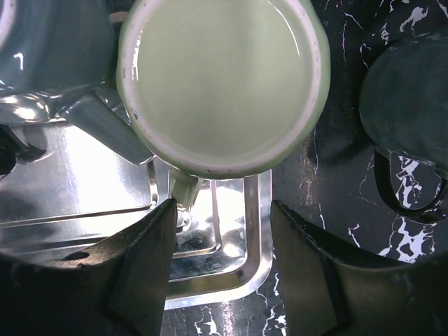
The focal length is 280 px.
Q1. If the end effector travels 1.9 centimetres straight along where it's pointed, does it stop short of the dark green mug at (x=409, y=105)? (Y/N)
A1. Y

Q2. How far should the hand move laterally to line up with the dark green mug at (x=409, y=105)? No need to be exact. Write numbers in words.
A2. right: ten centimetres

